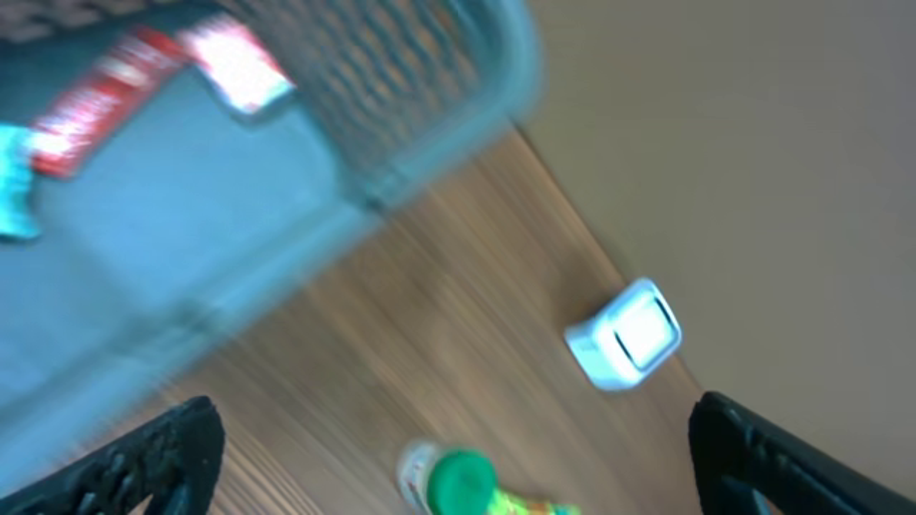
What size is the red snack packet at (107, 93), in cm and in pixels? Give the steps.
Actual span ~ 15.5 cm
Opposite edges: (33, 168), (166, 35)
Span in pixels = sqrt((166 - 33)**2 + (168 - 35)**2) = 188 px
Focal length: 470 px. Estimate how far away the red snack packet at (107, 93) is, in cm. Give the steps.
Depth = focal length * actual span / span in pixels = 470 * 15.5 / 188 = 38.8 cm
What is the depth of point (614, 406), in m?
0.65
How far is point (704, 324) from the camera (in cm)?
66.8
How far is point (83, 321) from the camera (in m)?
0.34
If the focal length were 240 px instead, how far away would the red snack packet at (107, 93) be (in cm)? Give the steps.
Depth = focal length * actual span / span in pixels = 240 * 15.5 / 188 = 19.8 cm
